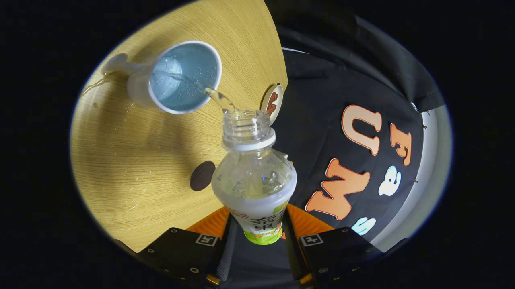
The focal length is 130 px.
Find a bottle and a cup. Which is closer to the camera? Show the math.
Bottle: at (254, 180), depth ≈ 8.1 cm
Cup: at (176, 78), depth ≈ 13.6 cm
Depths: 8.1 < 13.6
Answer: bottle
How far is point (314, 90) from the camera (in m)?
0.688
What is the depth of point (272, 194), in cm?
8.0
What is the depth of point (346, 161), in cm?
59.7
